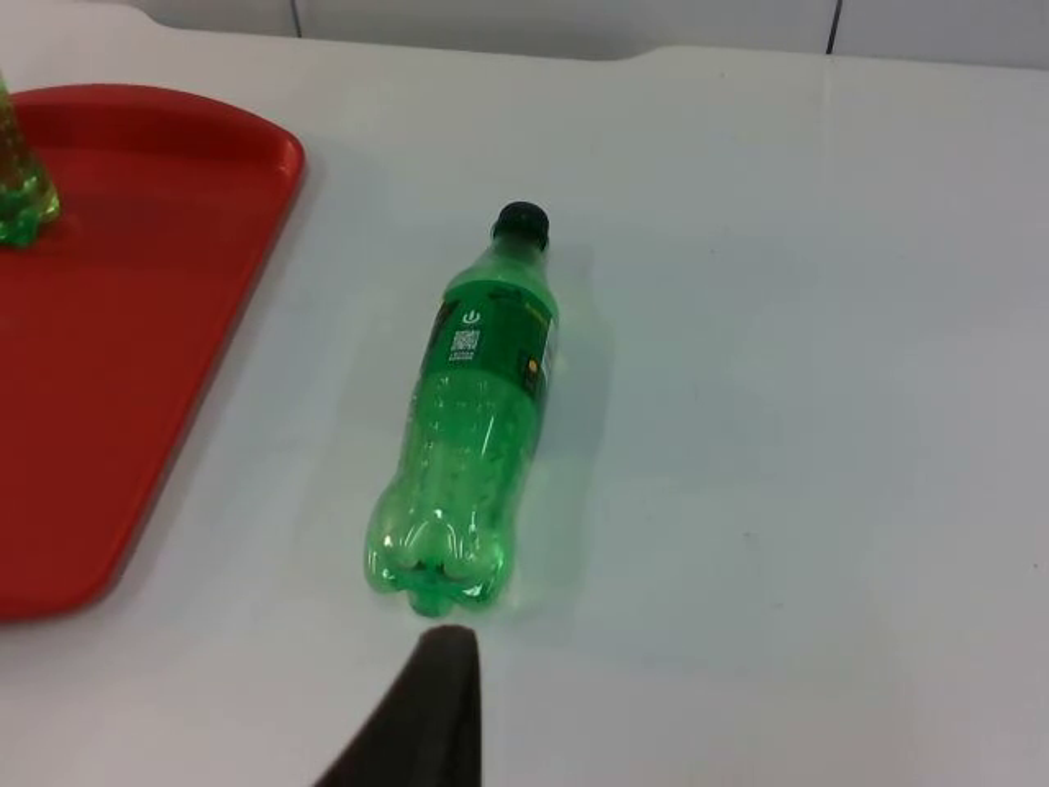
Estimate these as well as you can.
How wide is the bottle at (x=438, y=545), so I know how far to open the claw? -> 59 millimeters
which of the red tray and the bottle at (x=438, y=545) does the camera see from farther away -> the red tray
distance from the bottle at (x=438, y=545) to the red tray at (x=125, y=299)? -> 275 millimeters
